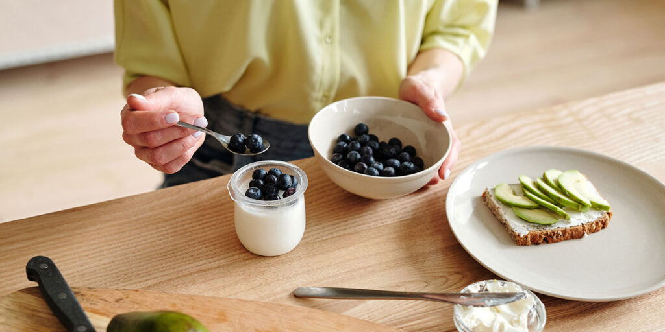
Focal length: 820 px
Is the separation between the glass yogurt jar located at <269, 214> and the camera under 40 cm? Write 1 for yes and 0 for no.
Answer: 0
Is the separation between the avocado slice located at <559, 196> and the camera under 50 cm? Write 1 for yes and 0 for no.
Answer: 0
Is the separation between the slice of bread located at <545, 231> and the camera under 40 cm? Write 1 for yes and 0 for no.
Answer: 0
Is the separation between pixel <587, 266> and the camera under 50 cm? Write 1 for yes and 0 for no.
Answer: 0
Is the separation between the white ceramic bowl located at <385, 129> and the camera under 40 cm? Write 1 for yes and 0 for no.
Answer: 0
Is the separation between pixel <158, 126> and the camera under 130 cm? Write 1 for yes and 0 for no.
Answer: 1
